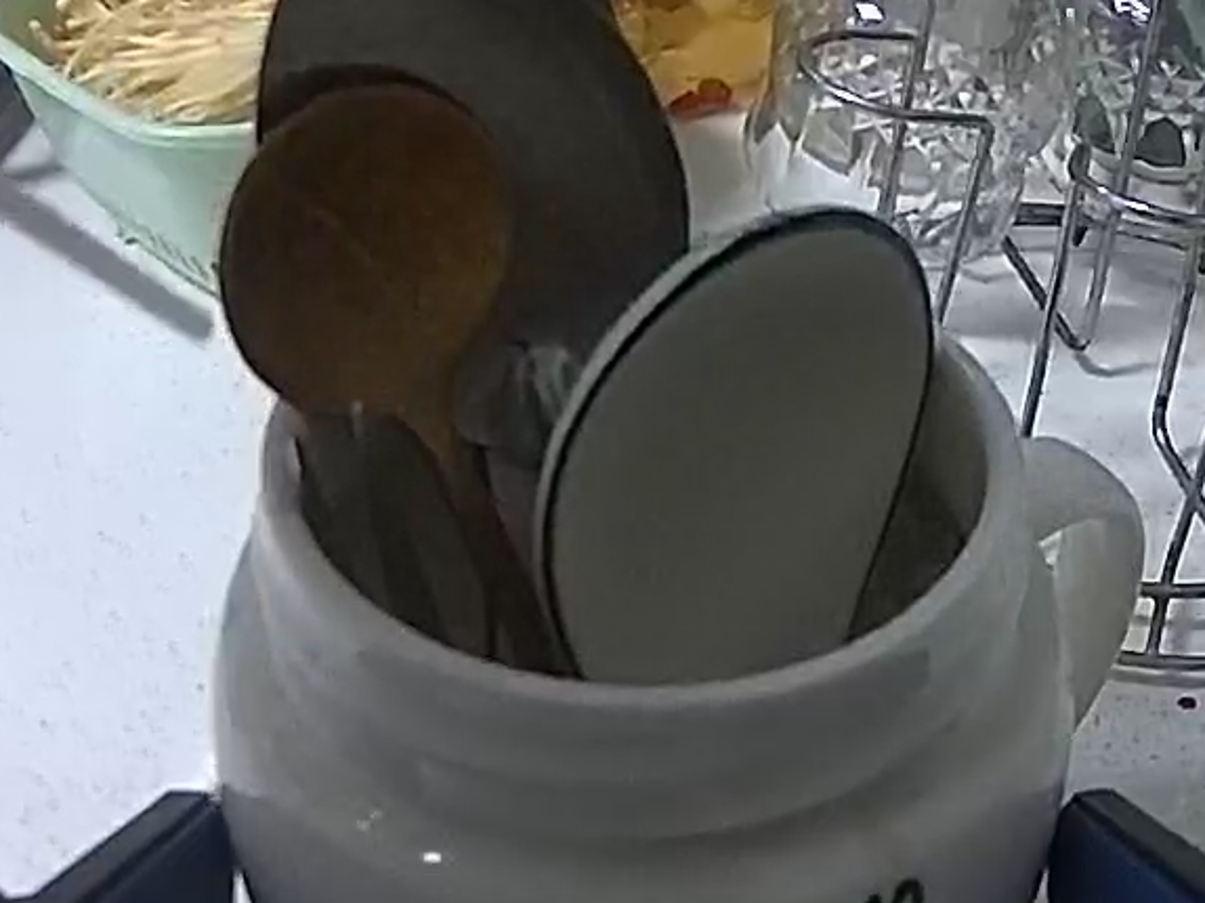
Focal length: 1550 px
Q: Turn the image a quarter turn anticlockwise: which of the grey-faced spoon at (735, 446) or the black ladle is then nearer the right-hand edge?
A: the grey-faced spoon
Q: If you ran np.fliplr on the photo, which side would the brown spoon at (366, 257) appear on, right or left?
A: right
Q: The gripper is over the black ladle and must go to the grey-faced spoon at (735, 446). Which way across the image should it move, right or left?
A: right
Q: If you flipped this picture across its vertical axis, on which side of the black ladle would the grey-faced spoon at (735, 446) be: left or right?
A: left
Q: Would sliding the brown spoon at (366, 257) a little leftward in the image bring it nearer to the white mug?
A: no
